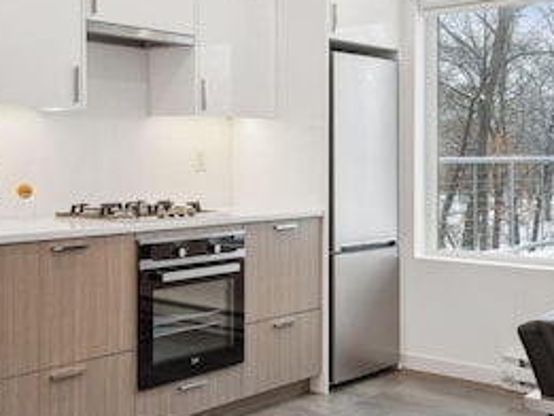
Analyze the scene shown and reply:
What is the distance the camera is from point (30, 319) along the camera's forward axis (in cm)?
298

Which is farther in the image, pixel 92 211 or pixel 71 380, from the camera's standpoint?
pixel 92 211

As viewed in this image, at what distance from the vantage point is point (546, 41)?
14.1 feet

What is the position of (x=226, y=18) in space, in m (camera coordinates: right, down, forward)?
(-0.26, -0.96, 4.10)

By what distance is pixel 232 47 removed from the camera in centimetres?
414

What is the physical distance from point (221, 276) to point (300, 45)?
1326mm

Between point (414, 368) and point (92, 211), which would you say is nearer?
point (92, 211)

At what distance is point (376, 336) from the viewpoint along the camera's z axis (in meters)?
4.56

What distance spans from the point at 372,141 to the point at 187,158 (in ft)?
3.27

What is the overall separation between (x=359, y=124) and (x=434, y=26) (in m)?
0.81

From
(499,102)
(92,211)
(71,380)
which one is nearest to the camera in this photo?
(71,380)

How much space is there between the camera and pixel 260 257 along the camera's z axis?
3897 mm

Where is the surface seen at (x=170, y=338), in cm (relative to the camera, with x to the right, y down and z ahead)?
(-44, 54, 350)

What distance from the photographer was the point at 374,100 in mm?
4445

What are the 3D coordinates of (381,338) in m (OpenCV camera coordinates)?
(0.58, 0.72, 4.59)

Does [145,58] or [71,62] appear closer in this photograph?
[71,62]

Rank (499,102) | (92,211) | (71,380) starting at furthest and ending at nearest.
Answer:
(499,102)
(92,211)
(71,380)

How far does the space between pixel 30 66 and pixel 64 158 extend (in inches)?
24.8

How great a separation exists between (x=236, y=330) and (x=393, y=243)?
1235mm

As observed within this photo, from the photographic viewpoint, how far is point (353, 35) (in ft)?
14.1

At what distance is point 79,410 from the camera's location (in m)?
3.15

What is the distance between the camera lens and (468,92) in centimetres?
459

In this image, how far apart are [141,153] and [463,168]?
1796mm
